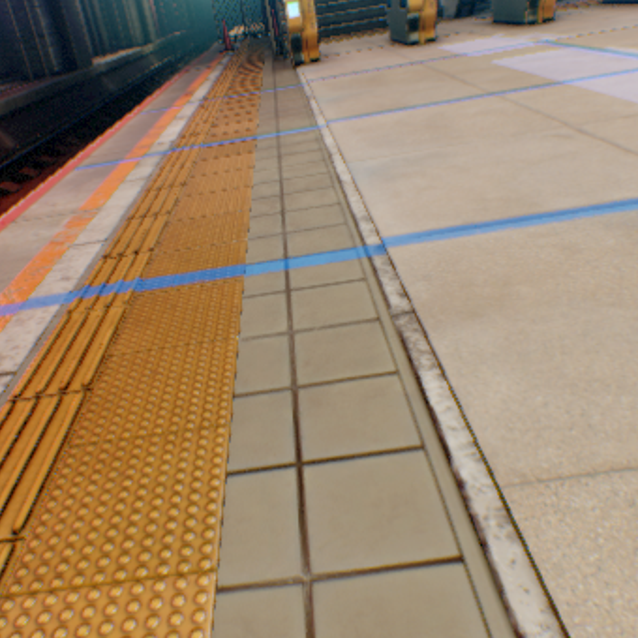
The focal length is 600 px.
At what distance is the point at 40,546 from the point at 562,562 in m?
1.17

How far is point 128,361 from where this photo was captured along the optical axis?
2180mm

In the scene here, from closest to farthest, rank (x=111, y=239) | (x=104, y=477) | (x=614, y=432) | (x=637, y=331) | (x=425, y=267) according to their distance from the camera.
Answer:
(x=614, y=432), (x=104, y=477), (x=637, y=331), (x=425, y=267), (x=111, y=239)

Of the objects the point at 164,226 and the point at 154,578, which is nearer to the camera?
the point at 154,578

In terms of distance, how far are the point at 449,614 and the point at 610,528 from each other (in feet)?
1.26

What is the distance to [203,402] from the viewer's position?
1.90m

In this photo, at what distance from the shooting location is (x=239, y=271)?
276cm

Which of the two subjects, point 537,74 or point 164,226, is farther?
point 537,74

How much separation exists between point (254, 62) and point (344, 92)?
6.29 m

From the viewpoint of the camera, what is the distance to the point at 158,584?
1.34 metres

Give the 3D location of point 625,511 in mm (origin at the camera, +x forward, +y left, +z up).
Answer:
(1345, -637, -396)

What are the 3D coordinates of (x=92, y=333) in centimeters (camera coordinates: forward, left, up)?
(238, 92, -5)

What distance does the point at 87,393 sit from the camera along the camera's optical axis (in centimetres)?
203

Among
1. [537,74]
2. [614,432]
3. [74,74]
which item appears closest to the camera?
[614,432]

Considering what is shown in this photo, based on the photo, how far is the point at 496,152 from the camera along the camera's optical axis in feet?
12.4

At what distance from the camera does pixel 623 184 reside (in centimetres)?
299

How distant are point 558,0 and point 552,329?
49.1 ft

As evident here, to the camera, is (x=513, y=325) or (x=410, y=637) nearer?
(x=410, y=637)

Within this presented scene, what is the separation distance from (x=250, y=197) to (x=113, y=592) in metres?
2.77

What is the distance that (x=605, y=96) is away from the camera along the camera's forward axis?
4696 mm

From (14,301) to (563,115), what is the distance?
385 centimetres

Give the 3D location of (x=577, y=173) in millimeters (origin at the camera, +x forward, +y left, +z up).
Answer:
(3232, -1358, 784)

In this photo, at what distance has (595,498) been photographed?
1383 mm
